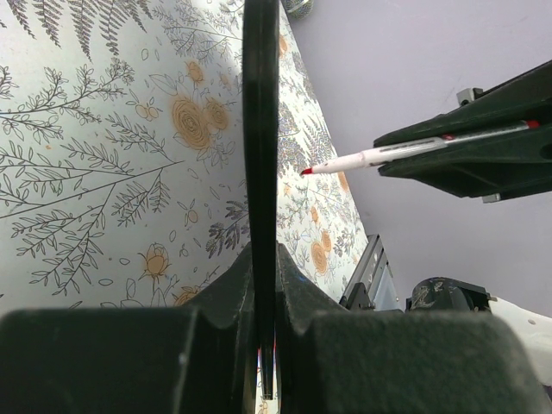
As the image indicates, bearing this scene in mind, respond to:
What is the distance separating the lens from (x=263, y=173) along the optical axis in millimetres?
66

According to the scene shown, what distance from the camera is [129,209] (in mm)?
191

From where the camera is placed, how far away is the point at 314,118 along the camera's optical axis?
540 mm

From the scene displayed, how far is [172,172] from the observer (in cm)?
22.9

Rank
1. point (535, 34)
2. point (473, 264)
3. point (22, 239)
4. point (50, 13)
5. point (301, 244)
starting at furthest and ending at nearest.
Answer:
point (473, 264) > point (535, 34) > point (301, 244) > point (50, 13) > point (22, 239)

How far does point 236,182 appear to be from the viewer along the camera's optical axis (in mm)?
294

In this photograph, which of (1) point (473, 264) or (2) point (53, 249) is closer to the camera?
(2) point (53, 249)

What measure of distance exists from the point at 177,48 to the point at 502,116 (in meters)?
0.235

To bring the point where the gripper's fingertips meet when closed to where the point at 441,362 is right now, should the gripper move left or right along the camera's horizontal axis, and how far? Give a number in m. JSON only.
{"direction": "right", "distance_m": 0.017}

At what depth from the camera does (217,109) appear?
0.985 ft

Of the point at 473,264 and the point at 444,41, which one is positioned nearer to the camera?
the point at 444,41

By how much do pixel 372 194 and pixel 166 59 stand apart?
478 mm

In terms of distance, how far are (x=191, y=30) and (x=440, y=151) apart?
23.8cm

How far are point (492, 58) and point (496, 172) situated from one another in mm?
428

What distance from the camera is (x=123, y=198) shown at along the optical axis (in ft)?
0.623

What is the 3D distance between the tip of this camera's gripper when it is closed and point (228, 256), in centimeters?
11.1

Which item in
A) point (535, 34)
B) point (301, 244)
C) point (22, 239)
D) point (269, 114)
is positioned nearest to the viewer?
point (269, 114)

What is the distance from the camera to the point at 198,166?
0.839ft

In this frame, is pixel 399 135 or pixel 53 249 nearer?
pixel 53 249

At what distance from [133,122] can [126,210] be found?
6.0 centimetres

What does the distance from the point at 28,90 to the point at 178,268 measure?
12.1 cm

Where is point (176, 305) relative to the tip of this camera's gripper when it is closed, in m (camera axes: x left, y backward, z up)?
(0.054, -0.051, -0.039)

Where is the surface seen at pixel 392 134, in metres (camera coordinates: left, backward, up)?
(-0.069, -0.189, 0.043)

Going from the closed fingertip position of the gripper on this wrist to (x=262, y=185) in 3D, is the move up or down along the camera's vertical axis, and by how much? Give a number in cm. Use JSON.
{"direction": "up", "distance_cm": 2.3}

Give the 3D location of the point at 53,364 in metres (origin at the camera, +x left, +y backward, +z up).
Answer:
(0.019, -0.030, -0.014)

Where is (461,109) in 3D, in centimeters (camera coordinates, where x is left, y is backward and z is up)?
(-10.4, -18.1, 5.4)

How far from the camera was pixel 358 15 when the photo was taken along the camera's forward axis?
57.2 centimetres
